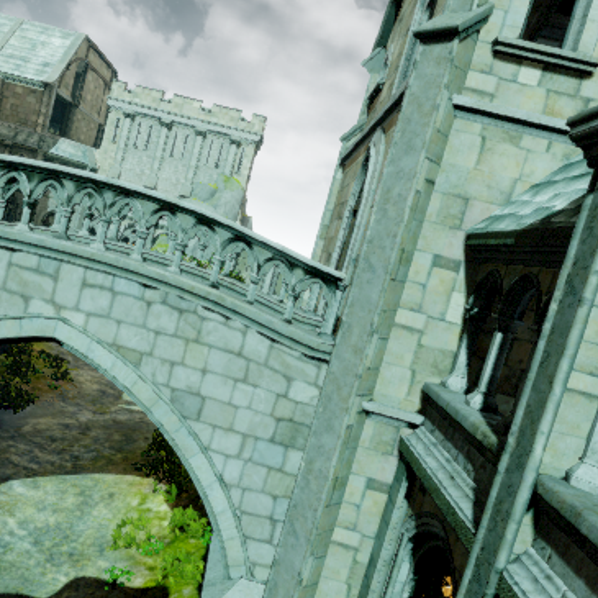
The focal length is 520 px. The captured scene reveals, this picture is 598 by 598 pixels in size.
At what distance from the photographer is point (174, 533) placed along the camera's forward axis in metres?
12.1

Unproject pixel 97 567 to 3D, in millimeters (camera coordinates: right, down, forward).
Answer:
(-4366, 5783, 10892)

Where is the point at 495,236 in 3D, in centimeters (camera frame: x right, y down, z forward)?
(253, -83, 740)

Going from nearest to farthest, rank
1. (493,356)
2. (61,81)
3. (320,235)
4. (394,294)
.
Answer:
1. (493,356)
2. (394,294)
3. (320,235)
4. (61,81)

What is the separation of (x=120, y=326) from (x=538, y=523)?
6.22m

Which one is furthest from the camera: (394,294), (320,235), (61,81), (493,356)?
(61,81)

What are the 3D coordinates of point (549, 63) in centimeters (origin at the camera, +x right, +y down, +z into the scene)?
(354, -342, 813)

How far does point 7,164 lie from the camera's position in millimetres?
8138

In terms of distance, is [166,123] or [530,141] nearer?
[530,141]

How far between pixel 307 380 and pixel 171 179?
131 feet

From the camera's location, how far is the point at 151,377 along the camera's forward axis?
8.50 metres

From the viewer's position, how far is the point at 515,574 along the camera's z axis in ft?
16.6

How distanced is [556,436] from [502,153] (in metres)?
4.70

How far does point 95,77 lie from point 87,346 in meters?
50.3

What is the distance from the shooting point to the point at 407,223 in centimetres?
797

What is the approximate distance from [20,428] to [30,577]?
6.92m

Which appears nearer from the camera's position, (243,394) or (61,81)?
(243,394)

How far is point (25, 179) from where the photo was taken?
820 cm

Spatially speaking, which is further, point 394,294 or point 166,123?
point 166,123

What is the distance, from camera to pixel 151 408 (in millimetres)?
8532

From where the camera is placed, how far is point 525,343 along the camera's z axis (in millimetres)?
8611

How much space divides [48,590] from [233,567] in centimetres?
418

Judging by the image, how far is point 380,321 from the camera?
814 centimetres
